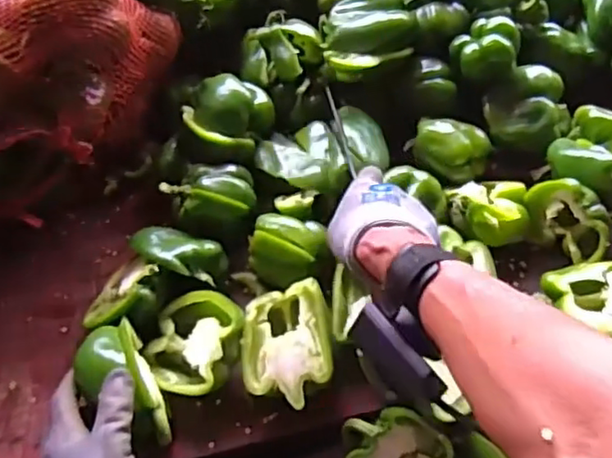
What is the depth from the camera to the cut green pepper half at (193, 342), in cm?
51.8
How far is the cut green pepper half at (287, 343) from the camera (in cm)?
51.8
